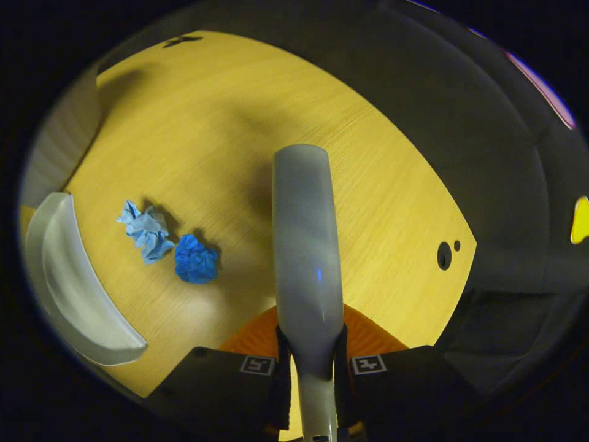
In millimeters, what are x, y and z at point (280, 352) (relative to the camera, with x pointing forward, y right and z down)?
(77, -8, 73)

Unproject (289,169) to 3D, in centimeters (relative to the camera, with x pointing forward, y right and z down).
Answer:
(10.9, -0.3, -3.3)

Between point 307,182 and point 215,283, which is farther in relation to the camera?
point 215,283

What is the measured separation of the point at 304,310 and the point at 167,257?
0.142 m

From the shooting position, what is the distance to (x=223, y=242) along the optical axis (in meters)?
0.177

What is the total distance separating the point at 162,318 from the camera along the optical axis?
142mm

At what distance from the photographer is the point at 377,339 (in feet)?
0.265

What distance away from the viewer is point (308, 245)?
9.7 centimetres

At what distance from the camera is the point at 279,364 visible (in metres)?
0.067

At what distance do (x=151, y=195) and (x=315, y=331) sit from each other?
19.5cm

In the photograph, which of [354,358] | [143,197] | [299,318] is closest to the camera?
[354,358]

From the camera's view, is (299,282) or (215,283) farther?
(215,283)

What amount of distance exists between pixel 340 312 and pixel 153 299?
17.6 cm

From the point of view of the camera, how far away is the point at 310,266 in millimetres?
95

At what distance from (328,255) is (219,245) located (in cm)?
11.6

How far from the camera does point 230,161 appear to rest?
0.189 meters

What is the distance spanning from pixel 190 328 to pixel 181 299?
0.119 ft

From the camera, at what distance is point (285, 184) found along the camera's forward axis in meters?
0.109

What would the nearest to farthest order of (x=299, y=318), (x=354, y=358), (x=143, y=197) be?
(x=354, y=358) → (x=299, y=318) → (x=143, y=197)

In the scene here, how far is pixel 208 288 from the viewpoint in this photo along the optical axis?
0.164 meters

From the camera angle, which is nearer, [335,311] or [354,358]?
[354,358]

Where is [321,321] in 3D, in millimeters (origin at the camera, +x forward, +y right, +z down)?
(89, 13, 59)

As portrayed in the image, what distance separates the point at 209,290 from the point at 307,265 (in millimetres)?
122
